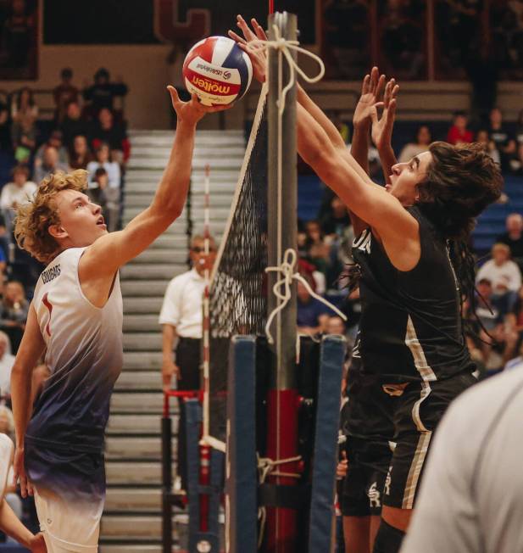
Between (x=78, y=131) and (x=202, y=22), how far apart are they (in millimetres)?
4638

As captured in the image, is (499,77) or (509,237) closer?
(509,237)

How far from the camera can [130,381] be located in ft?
45.6

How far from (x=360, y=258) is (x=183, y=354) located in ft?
23.0

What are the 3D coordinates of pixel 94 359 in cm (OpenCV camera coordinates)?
(-72, 35, 459)

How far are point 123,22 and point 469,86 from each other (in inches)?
297

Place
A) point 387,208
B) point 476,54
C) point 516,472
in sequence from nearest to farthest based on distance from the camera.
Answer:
1. point 516,472
2. point 387,208
3. point 476,54

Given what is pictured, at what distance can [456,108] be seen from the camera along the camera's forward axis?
22.8 m

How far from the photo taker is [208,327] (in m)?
7.66

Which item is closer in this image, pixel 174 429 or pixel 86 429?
pixel 86 429

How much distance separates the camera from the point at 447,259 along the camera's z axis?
14.3 ft

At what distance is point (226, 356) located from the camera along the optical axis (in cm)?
616

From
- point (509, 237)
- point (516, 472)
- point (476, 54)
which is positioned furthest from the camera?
point (476, 54)

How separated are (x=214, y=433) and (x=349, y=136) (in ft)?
44.1

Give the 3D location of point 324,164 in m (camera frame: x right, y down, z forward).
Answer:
(0.24, -0.42, 4.07)

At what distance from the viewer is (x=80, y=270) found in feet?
14.8

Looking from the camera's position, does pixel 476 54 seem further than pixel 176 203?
Yes

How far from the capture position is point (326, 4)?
23.1 meters

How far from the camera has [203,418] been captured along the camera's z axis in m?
7.50

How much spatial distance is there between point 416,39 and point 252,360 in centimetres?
2034

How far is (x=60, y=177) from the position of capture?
4848 mm

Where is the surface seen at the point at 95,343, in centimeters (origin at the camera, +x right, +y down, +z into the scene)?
(-71, 28, 458)

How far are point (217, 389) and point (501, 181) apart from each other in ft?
9.18
